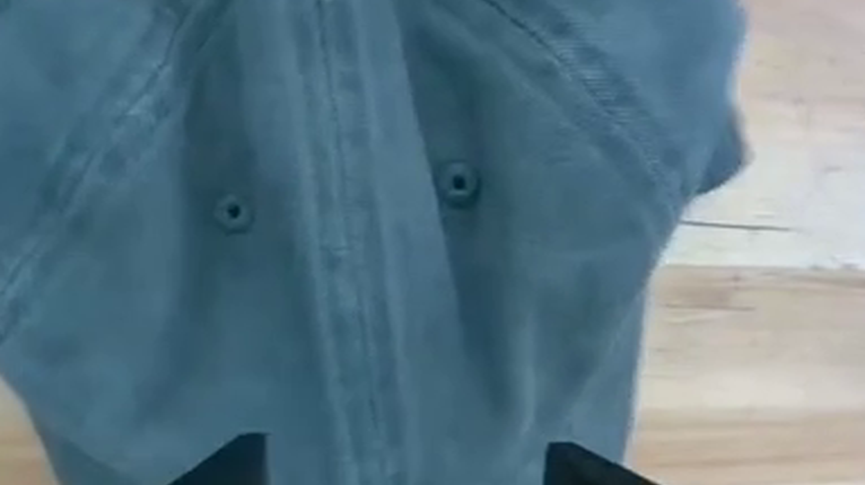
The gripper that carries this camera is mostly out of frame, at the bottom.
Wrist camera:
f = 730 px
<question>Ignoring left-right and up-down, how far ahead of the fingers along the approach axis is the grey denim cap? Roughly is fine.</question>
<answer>6 cm.</answer>
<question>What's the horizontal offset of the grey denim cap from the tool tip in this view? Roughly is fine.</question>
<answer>3 cm left.</answer>
